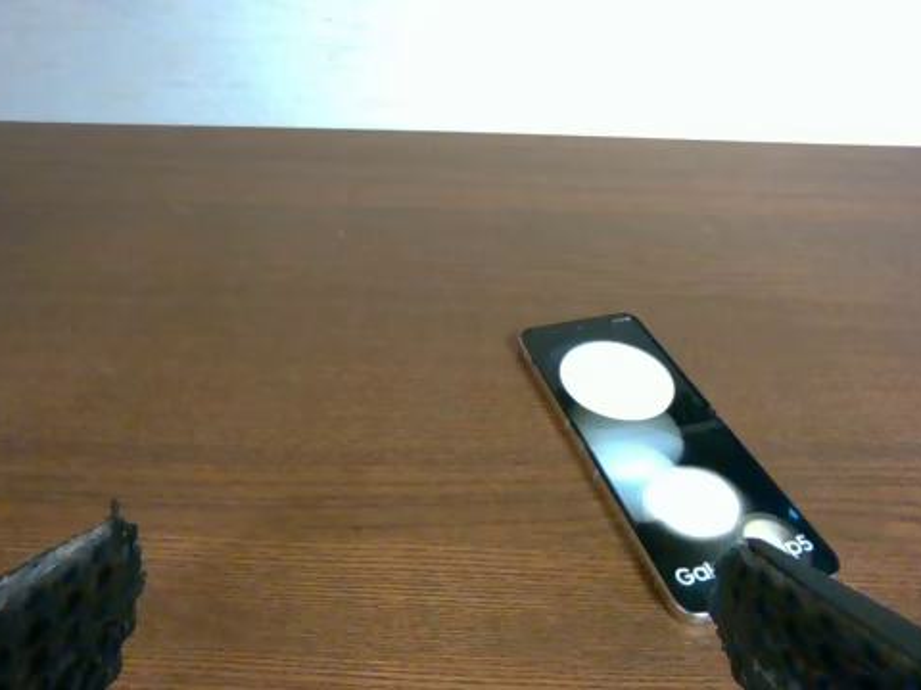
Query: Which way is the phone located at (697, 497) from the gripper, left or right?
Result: right
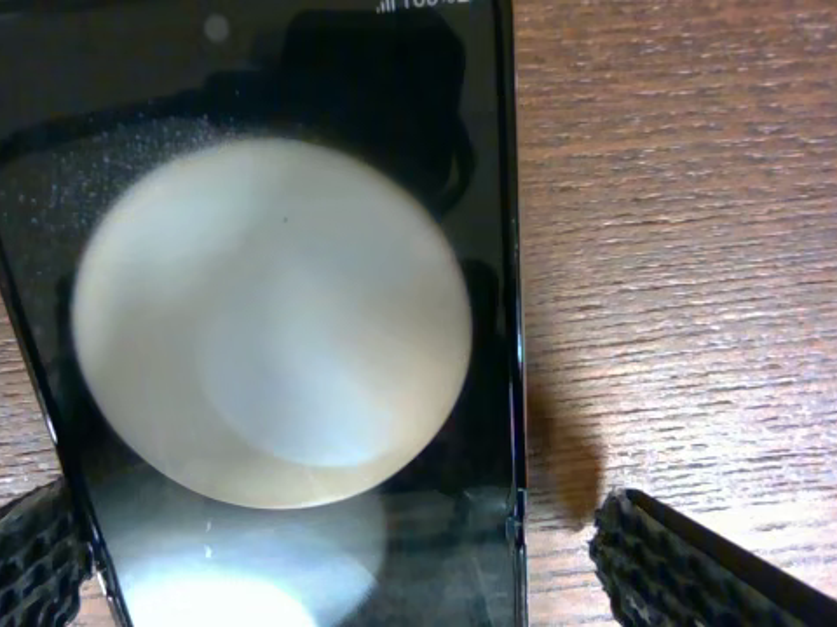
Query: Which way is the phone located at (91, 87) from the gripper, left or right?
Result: left
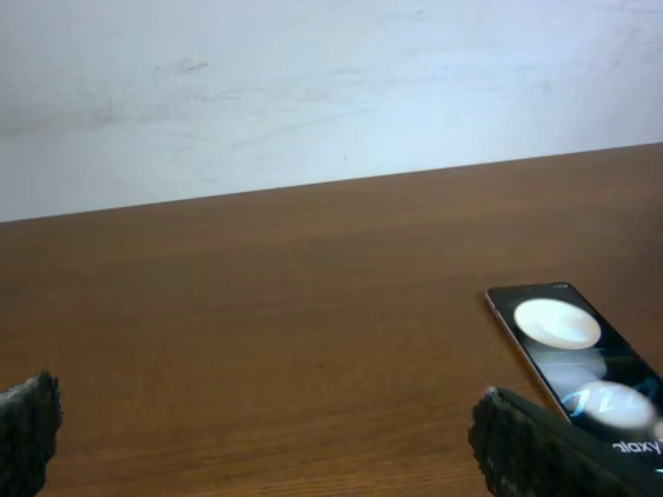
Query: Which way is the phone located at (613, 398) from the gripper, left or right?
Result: right
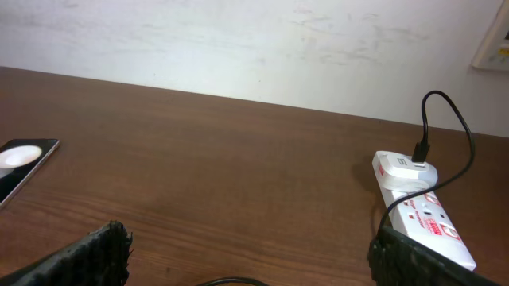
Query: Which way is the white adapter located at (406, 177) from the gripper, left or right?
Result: right
